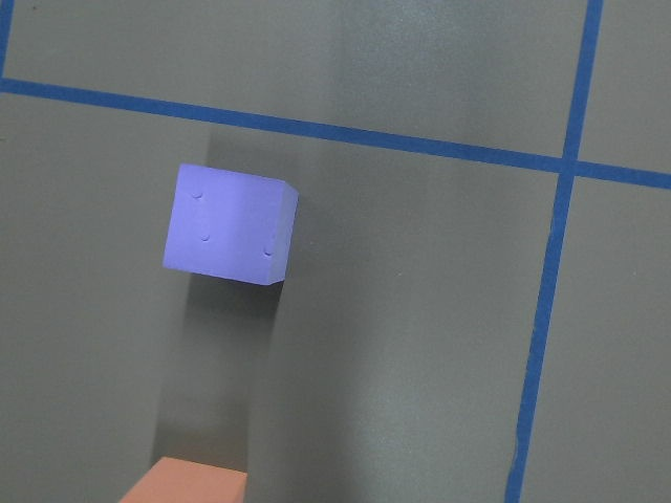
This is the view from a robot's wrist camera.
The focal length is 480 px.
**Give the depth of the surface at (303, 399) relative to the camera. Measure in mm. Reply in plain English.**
The depth of the surface at (303, 399) is 331 millimetres.

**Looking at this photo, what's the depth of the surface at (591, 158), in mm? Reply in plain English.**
Along the camera's viewing axis, the surface at (591, 158) is 321 millimetres out.

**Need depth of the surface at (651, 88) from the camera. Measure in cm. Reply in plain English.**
The surface at (651, 88) has a depth from the camera of 31.8 centimetres.

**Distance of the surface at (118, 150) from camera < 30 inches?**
yep

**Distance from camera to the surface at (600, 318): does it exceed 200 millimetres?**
yep

